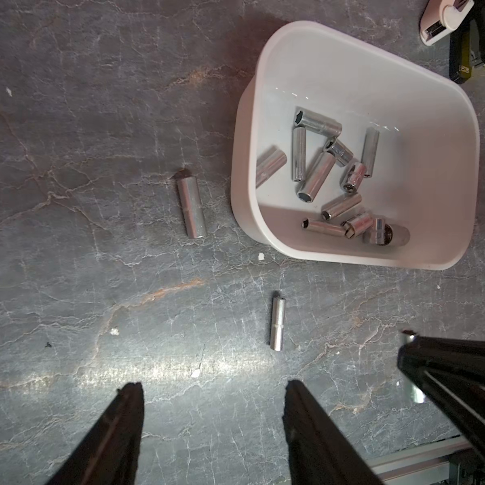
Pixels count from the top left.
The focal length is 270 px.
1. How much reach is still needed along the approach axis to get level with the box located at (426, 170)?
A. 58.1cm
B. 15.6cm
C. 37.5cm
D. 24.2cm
D.
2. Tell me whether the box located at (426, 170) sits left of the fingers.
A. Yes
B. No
B.
